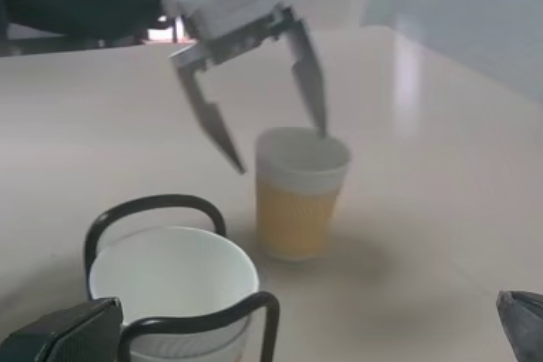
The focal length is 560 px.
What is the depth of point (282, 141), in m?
0.418
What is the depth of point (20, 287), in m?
0.391
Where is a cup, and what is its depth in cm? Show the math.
Position in the image: (285, 207)
Edge pixels: (257, 194), (338, 194)
Span in pixels = 338 - 257 = 81 px
Physical span ≈ 5.8 cm
Distance from the camera = focal length · physical span / span in pixels = 560 · 5.8 / 81 = 40.1 cm
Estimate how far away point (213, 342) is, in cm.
23.0
